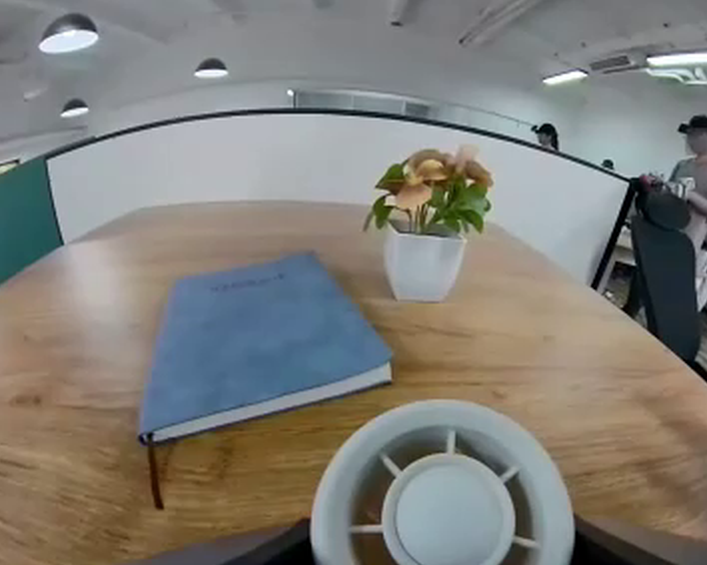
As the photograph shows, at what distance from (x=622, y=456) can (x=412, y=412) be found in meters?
0.16

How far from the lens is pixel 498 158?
781 mm

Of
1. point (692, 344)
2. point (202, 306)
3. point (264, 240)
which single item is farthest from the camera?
point (692, 344)

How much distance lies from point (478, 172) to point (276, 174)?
67.9cm

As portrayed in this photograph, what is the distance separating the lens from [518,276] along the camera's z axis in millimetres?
414

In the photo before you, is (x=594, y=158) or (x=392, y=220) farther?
(x=594, y=158)

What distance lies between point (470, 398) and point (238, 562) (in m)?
0.16

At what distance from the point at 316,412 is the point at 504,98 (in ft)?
22.39

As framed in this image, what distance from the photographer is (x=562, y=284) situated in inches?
16.05

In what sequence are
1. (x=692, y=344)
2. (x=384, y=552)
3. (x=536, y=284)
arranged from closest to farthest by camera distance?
(x=384, y=552) < (x=536, y=284) < (x=692, y=344)

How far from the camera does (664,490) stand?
0.09m

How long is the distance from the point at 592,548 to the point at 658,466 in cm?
14.7

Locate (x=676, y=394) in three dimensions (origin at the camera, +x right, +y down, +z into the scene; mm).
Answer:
(298, 85, 165)

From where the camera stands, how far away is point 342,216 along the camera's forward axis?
2.231 ft

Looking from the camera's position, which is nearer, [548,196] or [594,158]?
[548,196]

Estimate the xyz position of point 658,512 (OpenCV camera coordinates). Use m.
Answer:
(0.162, 0.117, 0.076)

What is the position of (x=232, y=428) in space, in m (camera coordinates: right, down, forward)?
(-0.070, 0.075, 0.154)

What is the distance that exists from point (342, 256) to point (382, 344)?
238 millimetres

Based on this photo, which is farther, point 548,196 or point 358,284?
point 548,196

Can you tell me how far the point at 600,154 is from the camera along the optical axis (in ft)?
14.34

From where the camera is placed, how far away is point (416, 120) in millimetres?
767

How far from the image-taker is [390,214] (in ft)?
0.97

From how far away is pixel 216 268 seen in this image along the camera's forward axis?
377mm
